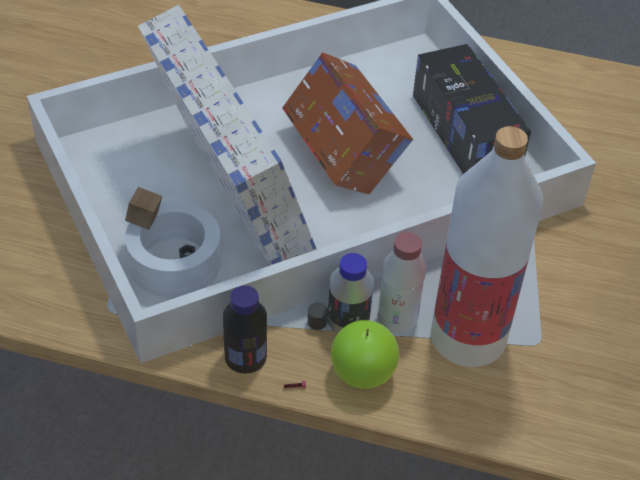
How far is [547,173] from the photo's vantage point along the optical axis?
140.5 centimetres

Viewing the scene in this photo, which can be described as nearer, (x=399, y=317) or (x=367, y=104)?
(x=399, y=317)

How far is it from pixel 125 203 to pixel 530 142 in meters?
0.535

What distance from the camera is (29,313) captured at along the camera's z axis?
4.351 feet

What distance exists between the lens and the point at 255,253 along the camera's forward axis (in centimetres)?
139.6

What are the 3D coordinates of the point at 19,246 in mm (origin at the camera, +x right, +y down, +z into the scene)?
(-364, 8, 1394)

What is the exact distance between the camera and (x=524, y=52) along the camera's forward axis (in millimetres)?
1681

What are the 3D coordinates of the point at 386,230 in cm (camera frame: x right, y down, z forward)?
(7.7, -1.1, 133.2)

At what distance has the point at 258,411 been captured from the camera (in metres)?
1.273

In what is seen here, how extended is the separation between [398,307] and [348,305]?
2.29 inches

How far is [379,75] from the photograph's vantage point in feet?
5.346

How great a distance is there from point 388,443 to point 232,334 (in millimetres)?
207

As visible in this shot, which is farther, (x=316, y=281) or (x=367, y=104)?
(x=367, y=104)

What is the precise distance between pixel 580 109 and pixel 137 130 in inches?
24.03

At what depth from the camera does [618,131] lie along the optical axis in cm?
157.3

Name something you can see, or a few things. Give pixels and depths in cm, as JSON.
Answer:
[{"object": "box", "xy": [346, 124], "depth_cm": 142.8}]

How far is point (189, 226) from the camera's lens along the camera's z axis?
1387 mm

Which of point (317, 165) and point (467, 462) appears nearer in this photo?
point (467, 462)
